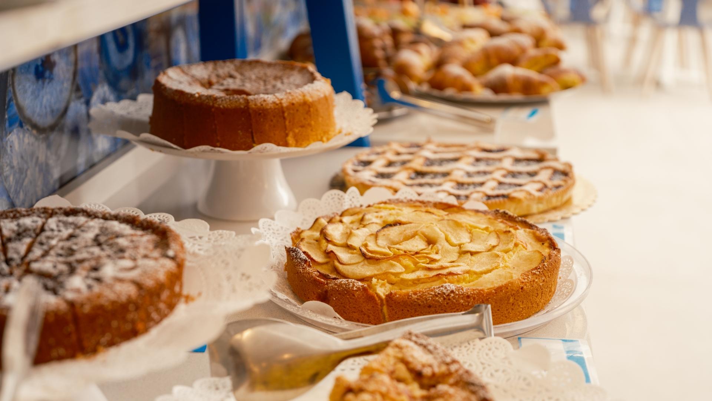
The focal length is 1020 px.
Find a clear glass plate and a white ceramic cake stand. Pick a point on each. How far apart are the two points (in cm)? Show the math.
Clear glass plate: pixel (556, 308), depth ≈ 94.9 cm
White ceramic cake stand: pixel (235, 169), depth ≈ 116.1 cm
Difference across the image ≈ 35.1 cm
Depth difference = 116.1 − 94.9 = 21.2 cm
Distance = √(difference across the image² + depth difference²) = √(35.1² + 21.2²) = 41.0 cm
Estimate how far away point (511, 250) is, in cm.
98.8
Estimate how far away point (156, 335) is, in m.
0.733
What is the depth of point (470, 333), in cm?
84.4
